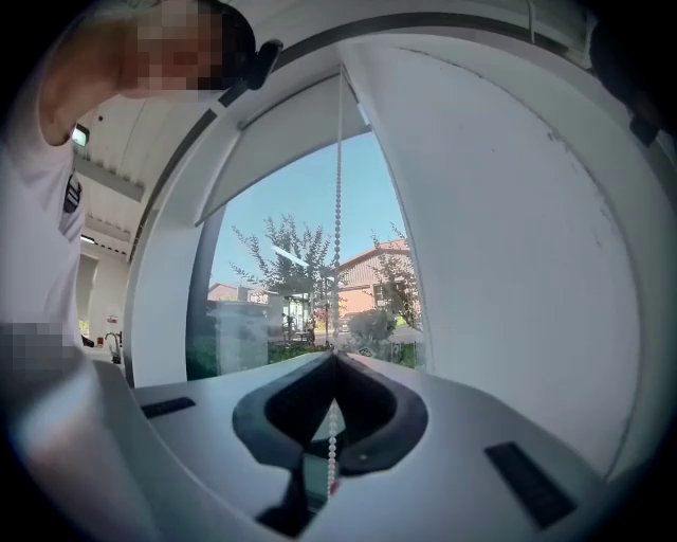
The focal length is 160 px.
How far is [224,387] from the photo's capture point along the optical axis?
0.173 feet

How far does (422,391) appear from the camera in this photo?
0.06 meters

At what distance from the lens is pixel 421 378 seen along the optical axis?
0.223 feet

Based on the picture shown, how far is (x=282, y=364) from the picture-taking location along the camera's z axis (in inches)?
3.24

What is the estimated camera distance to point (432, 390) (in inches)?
2.24

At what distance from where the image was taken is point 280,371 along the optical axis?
7.5cm

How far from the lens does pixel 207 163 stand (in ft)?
1.96

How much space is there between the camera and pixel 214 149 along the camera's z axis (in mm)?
623
